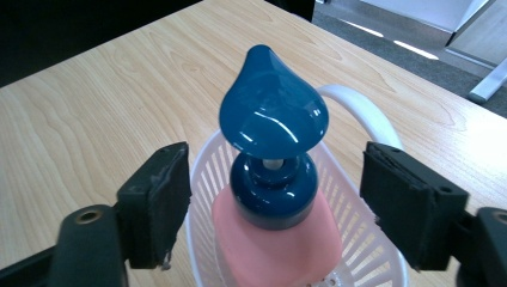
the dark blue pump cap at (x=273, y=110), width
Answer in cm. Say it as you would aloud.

three centimetres

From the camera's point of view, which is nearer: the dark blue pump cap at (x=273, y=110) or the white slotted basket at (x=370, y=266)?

the dark blue pump cap

